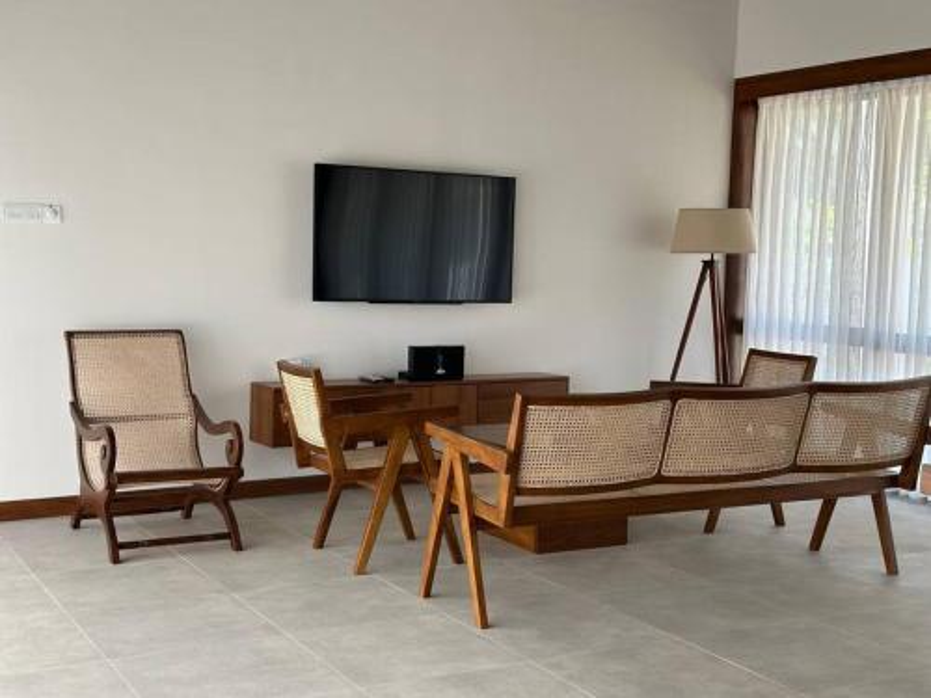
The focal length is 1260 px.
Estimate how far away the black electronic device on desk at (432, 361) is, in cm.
700.0
